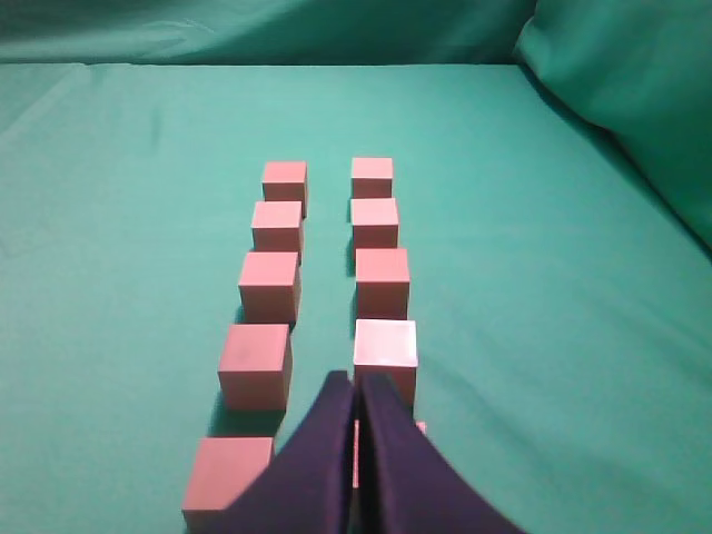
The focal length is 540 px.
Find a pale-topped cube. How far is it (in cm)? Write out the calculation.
Pixel: (385, 354)
Opposite edges: (353, 360), (418, 362)
Size in the image = √((418 - 353)² + (362 - 360)²) = 65 px
Real size ≈ 3.0 cm
Distance = focal length · real size / size in the image = 540 · 3.0 / 65 = 24.9 cm
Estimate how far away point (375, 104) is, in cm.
55.4
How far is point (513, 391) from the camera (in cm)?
27.5
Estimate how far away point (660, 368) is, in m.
0.287
